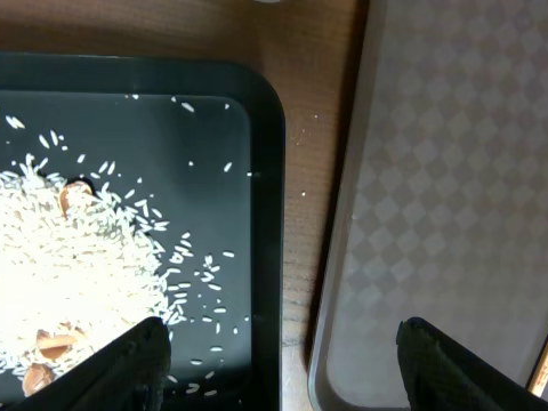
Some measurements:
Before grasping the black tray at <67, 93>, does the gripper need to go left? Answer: yep
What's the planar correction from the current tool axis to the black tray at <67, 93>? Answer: left 98 mm and up 44 mm
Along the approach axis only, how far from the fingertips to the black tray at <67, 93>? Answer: 104 mm
